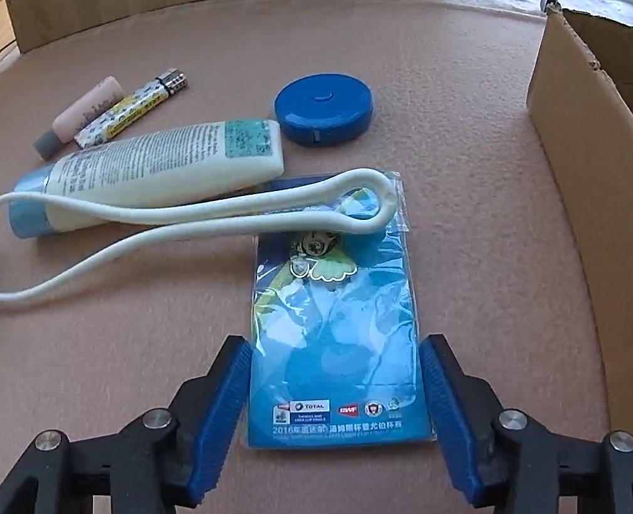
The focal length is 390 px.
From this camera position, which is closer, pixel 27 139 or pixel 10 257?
pixel 10 257

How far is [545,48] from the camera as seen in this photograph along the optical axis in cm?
14.4

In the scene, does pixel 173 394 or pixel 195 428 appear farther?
pixel 173 394

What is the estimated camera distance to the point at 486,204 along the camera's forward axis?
15.5 centimetres

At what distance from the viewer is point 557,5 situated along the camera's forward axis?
0.432 ft

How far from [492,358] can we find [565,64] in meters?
0.127

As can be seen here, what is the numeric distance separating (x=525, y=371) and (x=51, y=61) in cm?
49.9

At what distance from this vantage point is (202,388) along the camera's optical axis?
0.094 metres

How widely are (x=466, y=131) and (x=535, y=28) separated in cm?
18.1

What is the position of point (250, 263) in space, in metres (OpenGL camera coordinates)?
(-0.026, -0.003, -0.151)

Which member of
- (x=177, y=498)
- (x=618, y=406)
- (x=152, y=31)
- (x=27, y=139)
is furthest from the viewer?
(x=152, y=31)

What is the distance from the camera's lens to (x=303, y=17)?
27.3cm

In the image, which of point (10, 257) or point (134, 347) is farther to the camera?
point (10, 257)

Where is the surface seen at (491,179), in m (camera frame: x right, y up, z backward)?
(0.080, 0.035, -0.162)

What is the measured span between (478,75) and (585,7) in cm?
28.0

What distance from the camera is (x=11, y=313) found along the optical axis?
14.9 centimetres

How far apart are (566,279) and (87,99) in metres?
0.291

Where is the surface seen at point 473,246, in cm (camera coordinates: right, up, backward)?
(6.2, 0.4, -14.5)

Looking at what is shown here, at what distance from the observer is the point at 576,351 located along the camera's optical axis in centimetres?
11.6

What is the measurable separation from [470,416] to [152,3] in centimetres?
46.9

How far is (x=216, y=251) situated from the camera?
0.513 ft

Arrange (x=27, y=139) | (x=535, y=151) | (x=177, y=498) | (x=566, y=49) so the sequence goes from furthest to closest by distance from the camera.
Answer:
(x=27, y=139), (x=535, y=151), (x=566, y=49), (x=177, y=498)

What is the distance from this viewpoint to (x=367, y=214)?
0.470 feet
